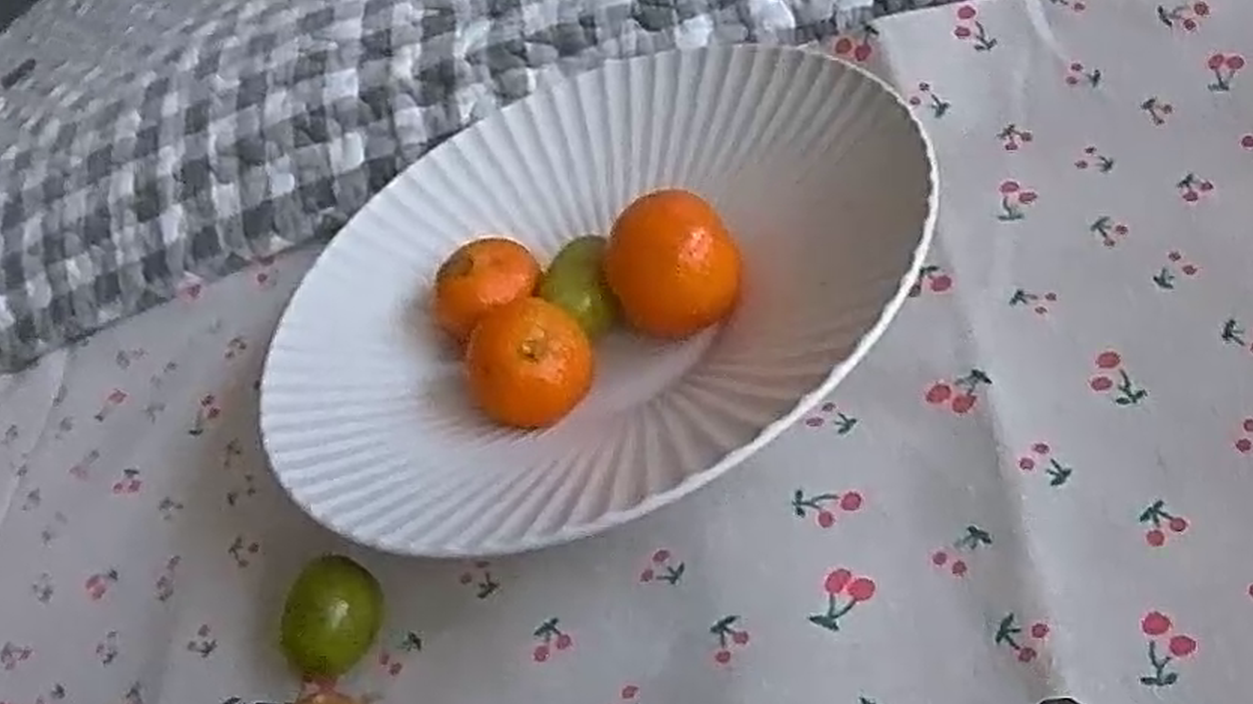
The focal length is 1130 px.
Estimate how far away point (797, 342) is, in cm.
29.0
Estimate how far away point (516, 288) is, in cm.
34.6
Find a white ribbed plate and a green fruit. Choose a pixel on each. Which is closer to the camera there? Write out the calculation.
White ribbed plate: pixel (801, 147), depth ~ 34.4 cm
Green fruit: pixel (334, 601), depth ~ 29.9 cm
Compare the depths: 29.9 < 34.4
Closer: green fruit
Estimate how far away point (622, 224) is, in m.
0.33
